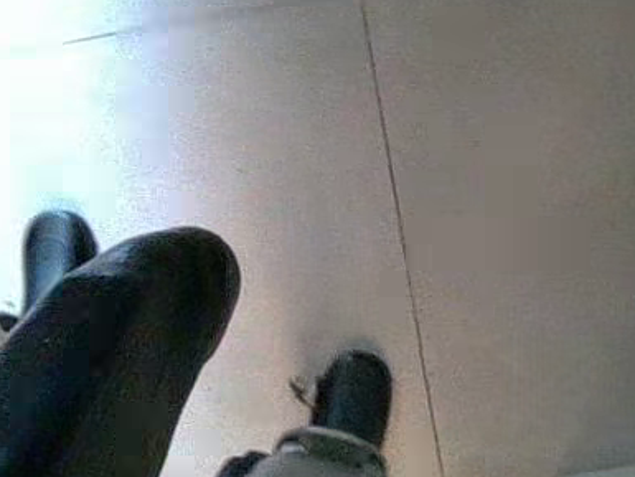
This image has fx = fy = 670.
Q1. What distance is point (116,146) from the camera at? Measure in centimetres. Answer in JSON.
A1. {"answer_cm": 66.5}

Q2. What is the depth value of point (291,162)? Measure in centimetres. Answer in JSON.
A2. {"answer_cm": 64.3}

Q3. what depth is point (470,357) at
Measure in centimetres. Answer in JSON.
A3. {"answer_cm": 63.1}

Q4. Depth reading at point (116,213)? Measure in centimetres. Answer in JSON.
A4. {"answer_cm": 66.9}

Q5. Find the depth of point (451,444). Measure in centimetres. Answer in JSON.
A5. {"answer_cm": 63.9}

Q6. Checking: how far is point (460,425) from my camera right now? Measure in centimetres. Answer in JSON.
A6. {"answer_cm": 63.7}

